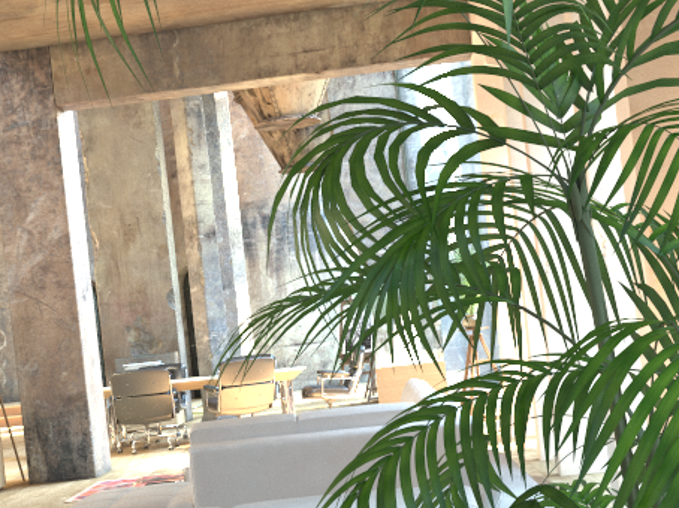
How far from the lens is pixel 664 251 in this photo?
1.98 meters

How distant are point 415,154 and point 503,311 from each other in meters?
14.1

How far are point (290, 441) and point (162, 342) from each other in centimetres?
1256

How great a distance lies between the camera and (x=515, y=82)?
31.7 feet

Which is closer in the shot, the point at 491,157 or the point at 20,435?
the point at 491,157

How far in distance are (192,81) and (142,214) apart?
7.16m

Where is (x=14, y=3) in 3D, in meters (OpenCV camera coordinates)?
(-2.51, -1.92, 10.16)

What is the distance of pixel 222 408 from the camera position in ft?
44.6

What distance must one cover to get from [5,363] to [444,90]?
2876 cm

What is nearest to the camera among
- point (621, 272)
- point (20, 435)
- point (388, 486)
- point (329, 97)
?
point (388, 486)

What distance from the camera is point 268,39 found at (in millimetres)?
11603

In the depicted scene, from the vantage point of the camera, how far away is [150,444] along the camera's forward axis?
13.9 m

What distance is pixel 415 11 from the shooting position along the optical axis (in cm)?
1159

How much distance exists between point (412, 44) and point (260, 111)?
480cm

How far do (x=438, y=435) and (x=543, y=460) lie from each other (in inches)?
142

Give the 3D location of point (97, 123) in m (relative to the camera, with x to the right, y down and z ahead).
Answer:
(-3.42, -1.84, 18.61)

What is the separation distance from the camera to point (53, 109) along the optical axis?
1161cm

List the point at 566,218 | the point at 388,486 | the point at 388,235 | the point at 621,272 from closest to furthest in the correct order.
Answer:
the point at 388,486 → the point at 388,235 → the point at 621,272 → the point at 566,218

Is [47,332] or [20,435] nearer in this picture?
[47,332]

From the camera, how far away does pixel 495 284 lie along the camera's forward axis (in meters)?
2.54

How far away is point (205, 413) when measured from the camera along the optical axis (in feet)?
57.9

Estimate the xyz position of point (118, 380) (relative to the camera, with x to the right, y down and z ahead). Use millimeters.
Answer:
(-2299, 1315, 13524)

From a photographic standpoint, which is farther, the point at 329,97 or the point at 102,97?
the point at 329,97
